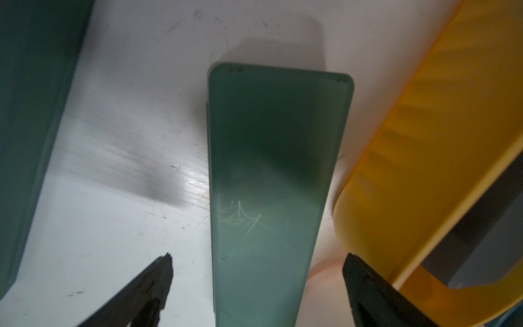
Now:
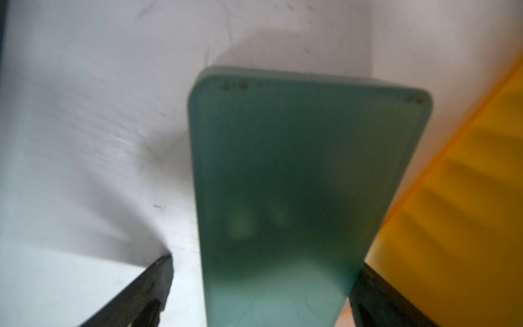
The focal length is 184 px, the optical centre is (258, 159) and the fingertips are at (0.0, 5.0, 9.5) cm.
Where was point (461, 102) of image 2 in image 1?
[389, 88]
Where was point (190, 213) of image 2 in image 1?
[197, 173]
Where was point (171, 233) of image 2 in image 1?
[183, 190]
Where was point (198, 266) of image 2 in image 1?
[205, 218]
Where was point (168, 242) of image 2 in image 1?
[180, 197]
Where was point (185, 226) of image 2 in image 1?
[193, 184]
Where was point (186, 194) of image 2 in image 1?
[195, 158]
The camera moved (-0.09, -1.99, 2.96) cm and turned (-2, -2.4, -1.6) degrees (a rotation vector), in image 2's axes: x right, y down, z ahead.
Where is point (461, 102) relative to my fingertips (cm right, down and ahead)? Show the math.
Match in image 1: (389, 88)
Lens distortion: small
With the camera's turn undone = (389, 88) rotated by (2, 2.4, 1.6) degrees = (405, 82)
Disparity in x = 405 - 461 = -56 px
Pixels from centre = 405 - 258 = 147 px
Depth = (focal length * move right - pixels from centre * move ahead) / disparity = (184 * (-0.09) - 147 * 2.96) / (-56) = (-16.56 - 435.12) / (-56) = -451.68 / (-56) = 8.1 cm
Right of the camera = (x - centre x) * depth / focal length = (461 - 258) * 8.1 / 184 = 8.9 cm
Down from the camera = (y - centre y) * depth / focal length = (102 - 159) * 8.1 / 184 = -2.5 cm
Offset = (right, down, depth) - fingertips = (8.9, -2.5, 8.1) - (0.0, 5.0, 9.5) = (8.9, -7.5, -1.4) cm
Between the fingers? no
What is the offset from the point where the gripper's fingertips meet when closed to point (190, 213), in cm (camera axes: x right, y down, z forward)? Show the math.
Match in image 1: (197, 173)
Lens distortion: small
With the camera's turn undone = (197, 173) rotated by (2, 2.4, 1.6) degrees = (205, 165)
Disparity in y = 165 - 213 = -48 px
Pixels from centre = 165 - 159 = 6 px
Depth = (focal length * move down - pixels from centre * move ahead) / disparity = (184 * (-1.99) - 6 * 2.96) / (-48) = (-366.16 - 17.76) / (-48) = -383.92 / (-48) = 8.0 cm
Right of the camera ≈ -3.0 cm
Down from the camera ≈ 2.2 cm
Offset = (right, down, depth) - fingertips = (-3.0, 2.2, 8.0) - (0.0, 5.0, 9.5) = (-3.0, -2.8, -1.5) cm
Between the fingers? no
